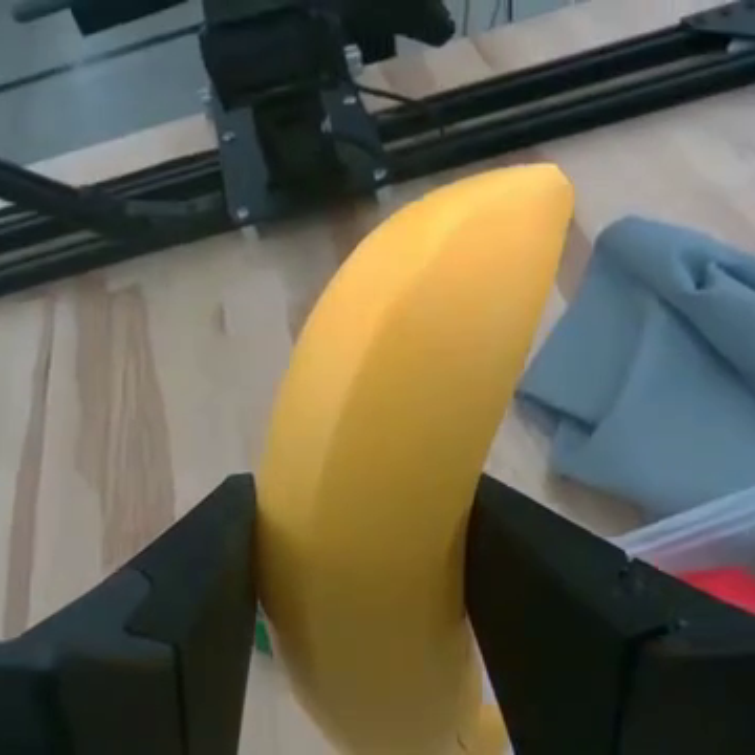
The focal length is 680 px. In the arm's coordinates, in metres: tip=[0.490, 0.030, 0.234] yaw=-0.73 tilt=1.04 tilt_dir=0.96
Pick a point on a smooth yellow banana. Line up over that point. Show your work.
Smooth yellow banana: pixel (405, 439)
Spot straight below the gripper: (357, 497)
Gap right in the image ≈ 0.009 m
Gap up in the image ≈ -0.005 m (measured in the arm's xy plane; from this camera angle, the point appears above the landing spot)
Image right, in the arm's axes = (cos(yaw), sin(yaw)) = (cos(-0.73), sin(-0.73)) = (0.745, -0.667)
Image up, in the arm's axes = (-sin(yaw), cos(yaw)) = (0.667, 0.745)
Move = gap right × image right + gap up × image up = 0.009 × (0.745, -0.667) + (-0.005) × (0.667, 0.745) = (0.003, -0.010) m
Target = tip + move = (0.490, 0.030) + (0.003, -0.010) = (0.493, 0.020) m
Distance to move = √(0.003² + (-0.010)²) = 0.010 m
Lined up to begin with (within 0.02 m)? 0.010 < 0.02, so yes
